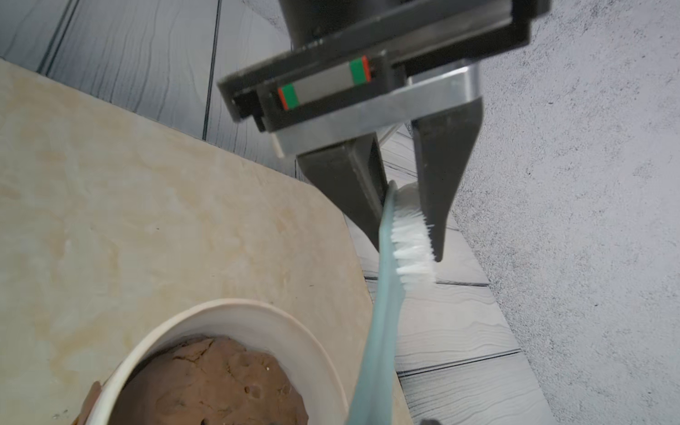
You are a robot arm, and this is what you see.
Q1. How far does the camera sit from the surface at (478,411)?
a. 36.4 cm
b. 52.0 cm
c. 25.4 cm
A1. b.

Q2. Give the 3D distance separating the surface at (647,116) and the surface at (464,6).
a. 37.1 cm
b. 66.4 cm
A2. b.

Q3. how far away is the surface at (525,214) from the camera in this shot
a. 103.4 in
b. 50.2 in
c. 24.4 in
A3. c.

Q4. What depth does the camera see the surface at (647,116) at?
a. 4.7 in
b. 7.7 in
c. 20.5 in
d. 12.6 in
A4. c.

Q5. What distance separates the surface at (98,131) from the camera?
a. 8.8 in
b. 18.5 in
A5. b.

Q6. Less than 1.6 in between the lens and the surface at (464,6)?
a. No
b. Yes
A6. a.

